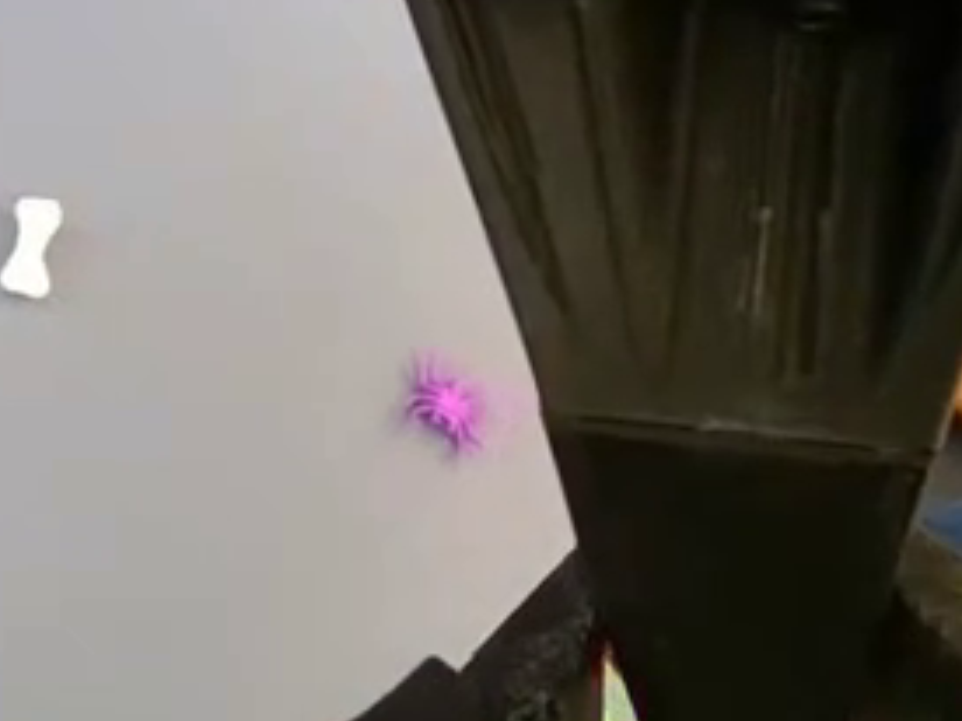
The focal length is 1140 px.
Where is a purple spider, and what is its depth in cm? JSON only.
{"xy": [442, 393], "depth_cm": 30.6}
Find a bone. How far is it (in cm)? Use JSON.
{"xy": [40, 215], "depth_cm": 25.4}
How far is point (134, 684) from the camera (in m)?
0.215
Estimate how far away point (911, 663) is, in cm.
7.8
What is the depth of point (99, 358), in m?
0.247
